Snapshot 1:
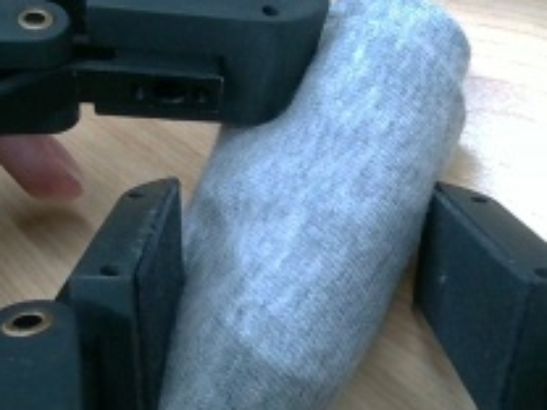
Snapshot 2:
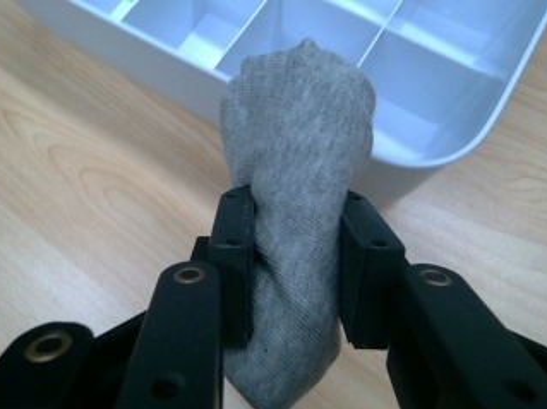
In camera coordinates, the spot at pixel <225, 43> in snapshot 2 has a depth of 255mm.
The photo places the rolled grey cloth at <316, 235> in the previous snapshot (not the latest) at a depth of 78mm.
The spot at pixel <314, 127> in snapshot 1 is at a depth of 84mm.
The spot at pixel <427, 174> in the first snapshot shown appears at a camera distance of 86mm.
